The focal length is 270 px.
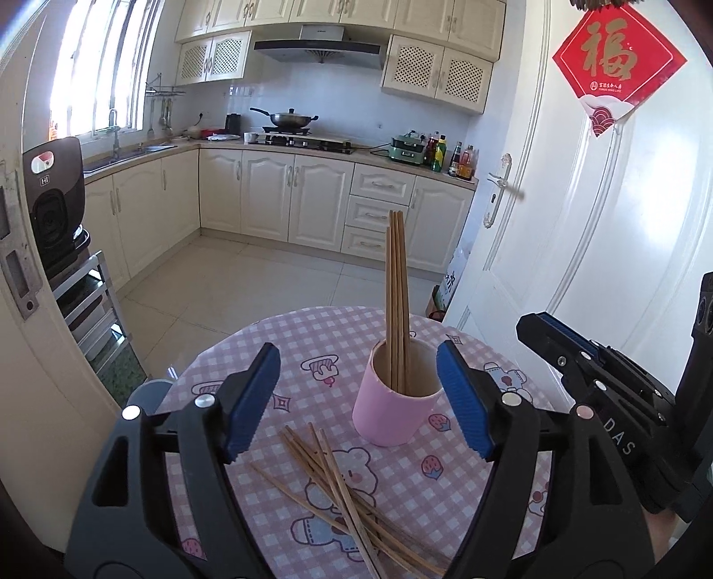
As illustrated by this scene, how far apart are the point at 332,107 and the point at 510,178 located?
5.706 feet

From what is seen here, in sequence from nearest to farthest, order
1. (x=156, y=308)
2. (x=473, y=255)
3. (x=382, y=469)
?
(x=382, y=469) → (x=473, y=255) → (x=156, y=308)

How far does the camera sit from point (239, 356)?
0.338 m

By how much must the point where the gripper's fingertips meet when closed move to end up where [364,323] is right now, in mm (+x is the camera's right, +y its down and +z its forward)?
(10, 45, 314)

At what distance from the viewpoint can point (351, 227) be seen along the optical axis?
1881 millimetres

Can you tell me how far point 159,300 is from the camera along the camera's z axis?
129.4cm

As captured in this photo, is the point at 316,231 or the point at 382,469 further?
the point at 316,231

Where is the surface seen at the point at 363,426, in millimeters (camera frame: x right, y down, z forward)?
(5, 163, 265)

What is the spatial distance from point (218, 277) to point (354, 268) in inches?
37.07

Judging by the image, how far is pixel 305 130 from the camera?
1893 mm

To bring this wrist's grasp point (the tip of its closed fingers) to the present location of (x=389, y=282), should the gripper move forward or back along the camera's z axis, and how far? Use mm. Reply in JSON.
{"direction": "forward", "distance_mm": 137}

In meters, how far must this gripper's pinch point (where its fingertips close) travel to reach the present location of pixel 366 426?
0.183

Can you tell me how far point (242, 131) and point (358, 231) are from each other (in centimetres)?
140.9

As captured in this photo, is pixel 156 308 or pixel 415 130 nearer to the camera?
pixel 156 308

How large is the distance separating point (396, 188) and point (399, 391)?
1.603m

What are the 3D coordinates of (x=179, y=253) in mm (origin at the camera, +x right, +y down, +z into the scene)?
(-1330, -158, 1732)

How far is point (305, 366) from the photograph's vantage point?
35.0 cm

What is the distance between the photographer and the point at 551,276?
1.663 ft

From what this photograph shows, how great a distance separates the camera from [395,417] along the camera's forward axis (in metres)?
0.231

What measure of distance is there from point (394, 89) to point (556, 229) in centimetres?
164.8

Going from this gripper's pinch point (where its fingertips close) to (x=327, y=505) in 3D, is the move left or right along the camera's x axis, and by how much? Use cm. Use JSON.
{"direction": "left", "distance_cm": 3.0}

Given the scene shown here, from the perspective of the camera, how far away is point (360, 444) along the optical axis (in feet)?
0.870

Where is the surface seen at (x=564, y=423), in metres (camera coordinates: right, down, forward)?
(0.067, 0.049, 0.061)

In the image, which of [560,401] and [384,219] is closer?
[560,401]

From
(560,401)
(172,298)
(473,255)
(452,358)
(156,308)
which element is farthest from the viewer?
(172,298)

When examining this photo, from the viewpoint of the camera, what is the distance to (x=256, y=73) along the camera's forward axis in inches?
67.46

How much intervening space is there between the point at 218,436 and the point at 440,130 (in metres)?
2.298
